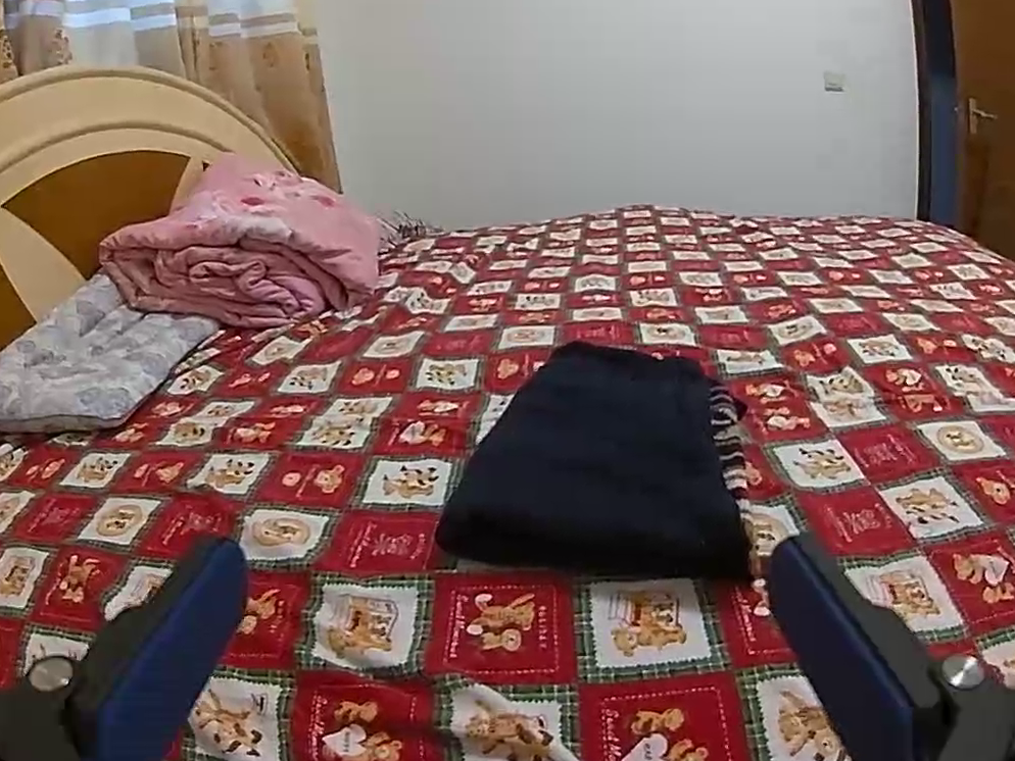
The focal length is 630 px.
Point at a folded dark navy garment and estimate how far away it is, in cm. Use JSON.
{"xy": [596, 466], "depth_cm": 45.1}
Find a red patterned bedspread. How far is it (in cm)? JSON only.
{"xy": [523, 726], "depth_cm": 30.2}
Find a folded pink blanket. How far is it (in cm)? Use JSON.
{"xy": [247, 256], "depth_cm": 99.8}
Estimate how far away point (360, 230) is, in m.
1.29
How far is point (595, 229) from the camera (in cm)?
156.6
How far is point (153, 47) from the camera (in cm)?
113.8
